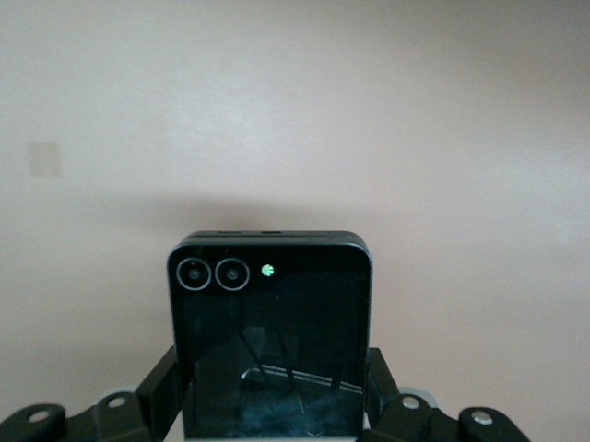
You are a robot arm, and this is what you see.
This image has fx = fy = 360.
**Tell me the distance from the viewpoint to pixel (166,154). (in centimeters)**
32.4 centimeters

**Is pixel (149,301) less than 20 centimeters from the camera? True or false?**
false

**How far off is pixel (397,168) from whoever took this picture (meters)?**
0.361 meters

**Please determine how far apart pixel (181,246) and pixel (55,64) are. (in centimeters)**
28.2 centimeters

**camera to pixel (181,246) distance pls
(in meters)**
0.120 meters

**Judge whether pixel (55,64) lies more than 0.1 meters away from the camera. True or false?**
true

